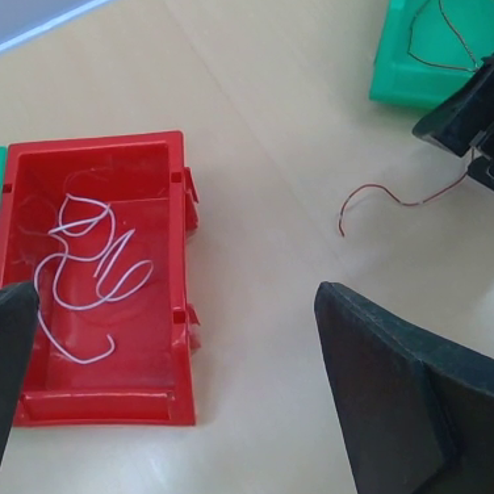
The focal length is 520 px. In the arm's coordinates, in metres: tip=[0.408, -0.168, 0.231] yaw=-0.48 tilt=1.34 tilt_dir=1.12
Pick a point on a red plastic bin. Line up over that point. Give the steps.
Red plastic bin: pixel (137, 174)
Going straight down, the gripper lands at: (231, 402)
Gap right in the image ≈ -0.055 m
Gap up in the image ≈ 0.147 m
Image right, in the arm's axes = (cos(yaw), sin(yaw)) = (cos(-0.48), sin(-0.48)) = (0.887, -0.462)
Image up, in the arm's axes = (-sin(yaw), cos(yaw)) = (0.462, 0.887)
Move = gap right · image right + gap up · image up = -0.055 · (0.887, -0.462) + 0.147 · (0.462, 0.887) = (0.019, 0.156) m
Target = tip + move = (0.408, -0.168) + (0.019, 0.156) = (0.427, -0.012) m
Distance to move = √(0.019² + 0.156²) = 0.157 m
Lined up before moving (within 0.02 m)? 0.157 ≥ 0.02, so no
